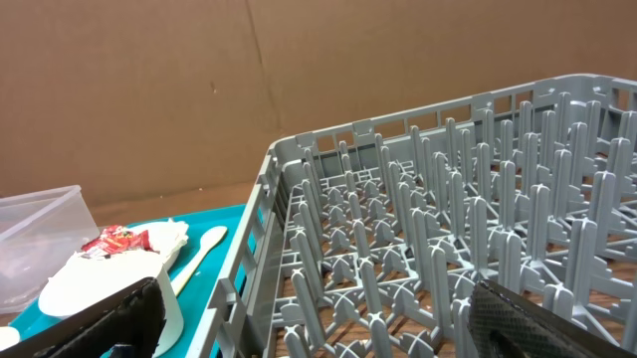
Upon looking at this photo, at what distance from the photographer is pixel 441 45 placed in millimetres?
523

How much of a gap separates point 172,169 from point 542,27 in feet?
2.355

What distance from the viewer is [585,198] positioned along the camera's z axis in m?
0.377

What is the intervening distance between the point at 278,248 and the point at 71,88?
0.562 metres

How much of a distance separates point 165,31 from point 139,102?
0.152 metres

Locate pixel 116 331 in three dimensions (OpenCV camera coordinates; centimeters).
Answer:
(-4.6, 3.6, 7.4)

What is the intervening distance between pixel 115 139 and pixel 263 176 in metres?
0.443

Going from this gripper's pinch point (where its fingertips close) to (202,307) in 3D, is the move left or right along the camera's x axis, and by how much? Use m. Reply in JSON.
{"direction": "left", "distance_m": 0.127}

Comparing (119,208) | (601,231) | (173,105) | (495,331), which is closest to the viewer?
(495,331)

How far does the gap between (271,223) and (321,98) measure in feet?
0.927

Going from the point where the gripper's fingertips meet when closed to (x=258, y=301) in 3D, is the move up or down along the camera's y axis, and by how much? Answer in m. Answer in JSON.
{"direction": "down", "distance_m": 0.072}

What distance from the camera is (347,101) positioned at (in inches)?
22.81

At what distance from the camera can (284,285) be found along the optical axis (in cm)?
35.7

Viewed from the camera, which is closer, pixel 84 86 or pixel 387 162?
pixel 387 162

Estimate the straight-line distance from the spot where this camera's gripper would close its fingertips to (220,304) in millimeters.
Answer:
153

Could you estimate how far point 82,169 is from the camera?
713 millimetres

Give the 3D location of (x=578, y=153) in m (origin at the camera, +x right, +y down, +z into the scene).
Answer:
(0.306, -0.028, 0.371)

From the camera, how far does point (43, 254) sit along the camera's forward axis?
18.96 inches

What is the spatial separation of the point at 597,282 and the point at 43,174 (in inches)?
38.57

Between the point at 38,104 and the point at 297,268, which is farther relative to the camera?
the point at 38,104

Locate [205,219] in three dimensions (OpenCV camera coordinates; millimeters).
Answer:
(-183, 69, 537)

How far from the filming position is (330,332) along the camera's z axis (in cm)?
28.3

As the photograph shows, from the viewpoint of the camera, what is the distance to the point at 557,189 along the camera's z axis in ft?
1.091

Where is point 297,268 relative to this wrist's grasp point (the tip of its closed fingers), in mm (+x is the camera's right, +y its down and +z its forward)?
(-21, 70, 276)

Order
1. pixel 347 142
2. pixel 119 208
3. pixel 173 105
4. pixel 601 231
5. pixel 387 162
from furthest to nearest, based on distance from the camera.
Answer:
pixel 119 208
pixel 173 105
pixel 347 142
pixel 387 162
pixel 601 231

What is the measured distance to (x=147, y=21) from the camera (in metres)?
0.555

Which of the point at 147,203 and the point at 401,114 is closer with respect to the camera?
the point at 401,114
